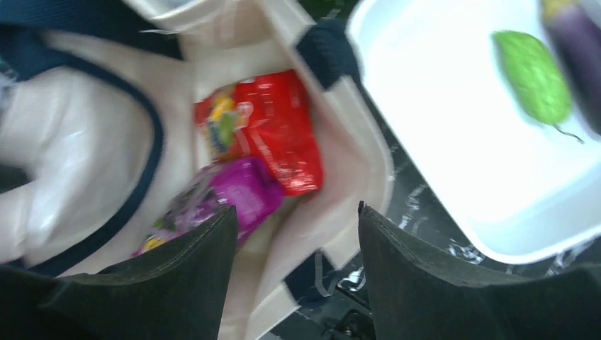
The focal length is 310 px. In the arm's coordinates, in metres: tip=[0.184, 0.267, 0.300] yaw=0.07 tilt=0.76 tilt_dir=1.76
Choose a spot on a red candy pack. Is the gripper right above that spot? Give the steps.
Red candy pack: pixel (253, 118)
Spot straight below the gripper: (310, 170)
Error right in the picture ≈ -0.057 m
Error up in the picture ≈ 0.053 m
Picture right, in the arm's axes = (cos(yaw), sin(yaw)) = (cos(0.07), sin(0.07)) = (0.998, 0.070)
Picture up, in the arm's axes = (-sin(yaw), cos(yaw)) = (-0.070, 0.998)
Move = error right · picture right + error up · picture up = -0.057 · (0.998, 0.070) + 0.053 · (-0.070, 0.998) = (-0.061, 0.049) m
Goal = tip + move = (0.184, 0.267) + (-0.061, 0.049) = (0.123, 0.316) m
Length of the move = √((-0.061)² + 0.049²) = 0.078 m
Lined up (within 0.02 m)? 0.078 ≥ 0.02, so no
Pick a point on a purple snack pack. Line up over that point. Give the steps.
Purple snack pack: pixel (237, 183)
Spot straight below the gripper: (310, 170)
Error right in the picture ≈ -0.068 m
Error up in the picture ≈ -0.010 m
Picture right, in the arm's axes = (cos(yaw), sin(yaw)) = (cos(0.07), sin(0.07)) = (0.998, 0.070)
Picture up, in the arm's axes = (-sin(yaw), cos(yaw)) = (-0.070, 0.998)
Move = error right · picture right + error up · picture up = -0.068 · (0.998, 0.070) + (-0.010) · (-0.070, 0.998) = (-0.067, -0.015) m
Goal = tip + move = (0.184, 0.267) + (-0.067, -0.015) = (0.117, 0.252) m
Length of the move = √((-0.067)² + (-0.015)²) = 0.069 m
Lined up to begin with (within 0.02 m)? 0.069 ≥ 0.02, so no
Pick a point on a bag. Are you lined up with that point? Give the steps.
Bag: pixel (80, 134)
Spot straight below the gripper: (310, 170)
Error right in the picture ≈ -0.176 m
Error up in the picture ≈ 0.037 m
Picture right, in the arm's axes = (cos(yaw), sin(yaw)) = (cos(0.07), sin(0.07)) = (0.998, 0.070)
Picture up, in the arm's axes = (-sin(yaw), cos(yaw)) = (-0.070, 0.998)
Move = error right · picture right + error up · picture up = -0.176 · (0.998, 0.070) + 0.037 · (-0.070, 0.998) = (-0.178, 0.025) m
Goal = tip + move = (0.184, 0.267) + (-0.178, 0.025) = (0.006, 0.292) m
Length of the move = √((-0.178)² + 0.025²) = 0.180 m
Lined up (within 0.02 m)? 0.180 ≥ 0.02, so no
